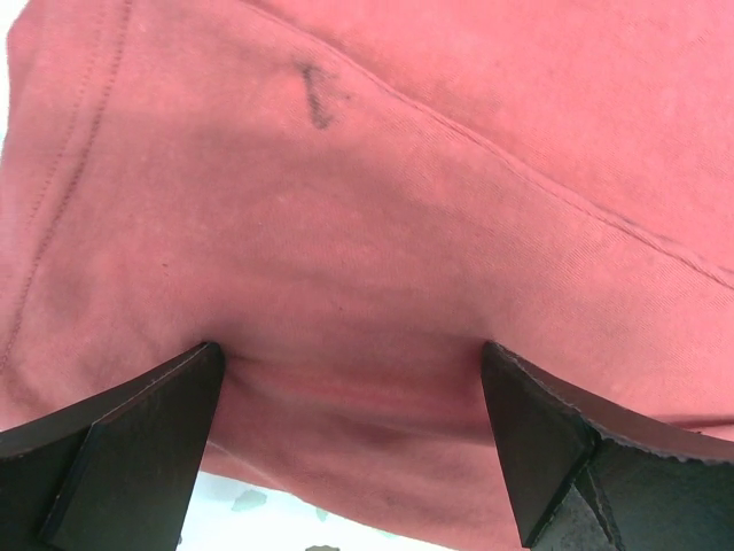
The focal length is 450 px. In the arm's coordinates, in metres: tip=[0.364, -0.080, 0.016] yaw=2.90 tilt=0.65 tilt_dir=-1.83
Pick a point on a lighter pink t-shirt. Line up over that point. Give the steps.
Lighter pink t-shirt: pixel (345, 192)
Going straight down, the gripper lands at: (349, 349)
Gap right in the picture ≈ -0.002 m
Gap up in the picture ≈ 0.052 m
Picture right, in the arm's axes = (cos(yaw), sin(yaw)) = (cos(2.90), sin(2.90)) = (-0.971, 0.239)
Picture up, in the arm's axes = (-sin(yaw), cos(yaw)) = (-0.239, -0.971)
Move = gap right * picture right + gap up * picture up = -0.002 * (-0.971, 0.239) + 0.052 * (-0.239, -0.971) = (-0.010, -0.051) m
Target = tip + move = (0.364, -0.080) + (-0.010, -0.051) = (0.354, -0.131) m
Distance to move = sqrt((-0.010)^2 + (-0.051)^2) = 0.052 m
Lined up before moving (within 0.02 m)? 0.052 >= 0.02, so no
